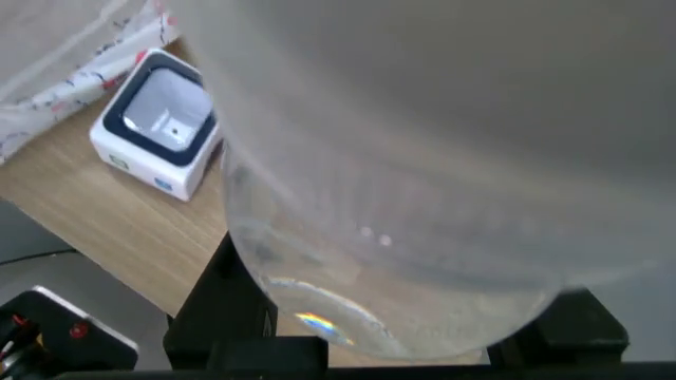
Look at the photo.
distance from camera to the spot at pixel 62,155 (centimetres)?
33.4

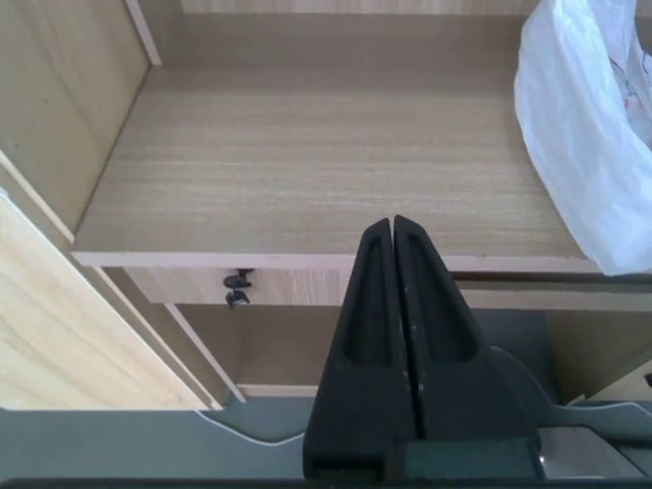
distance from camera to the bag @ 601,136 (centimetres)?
39.3

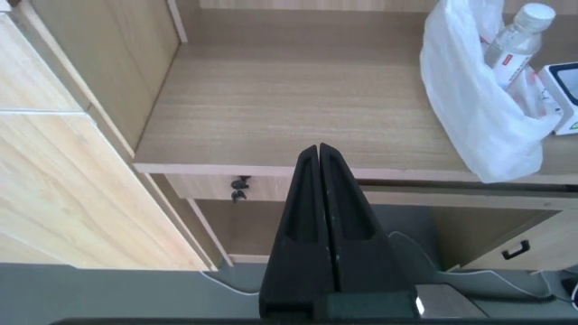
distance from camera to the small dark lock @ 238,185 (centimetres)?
50.3

